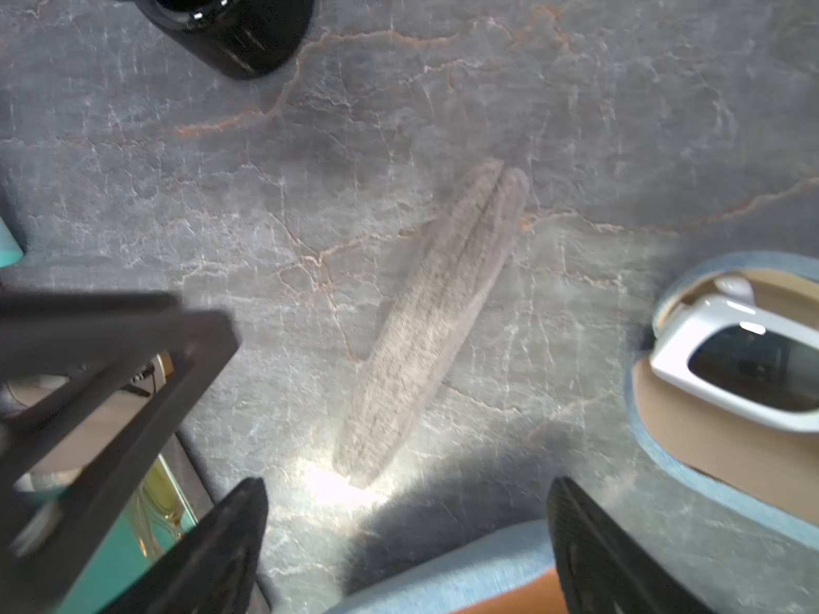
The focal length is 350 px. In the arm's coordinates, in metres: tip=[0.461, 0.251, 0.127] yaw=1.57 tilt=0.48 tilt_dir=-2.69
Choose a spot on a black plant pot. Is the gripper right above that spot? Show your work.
Black plant pot: at (236, 31)
Spot straight below the gripper: (447, 388)
Error right in the image ≈ -0.104 m
Error up in the image ≈ 0.177 m
Image right, in the arm's axes = (cos(yaw), sin(yaw)) = (cos(1.57), sin(1.57)) = (0.001, 1.000)
Image up, in the arm's axes = (-sin(yaw), cos(yaw)) = (-1.000, 0.001)
Move = error right × image right + error up × image up = -0.104 × (0.001, 1.000) + 0.177 × (-1.000, 0.001) = (-0.177, -0.104) m
Target = tip + move = (0.461, 0.251) + (-0.177, -0.104) = (0.284, 0.147) m
Distance to move = √((-0.177)² + (-0.104)²) = 0.205 m
Lined up (within 0.02 m)? 0.205 ≥ 0.02, so no
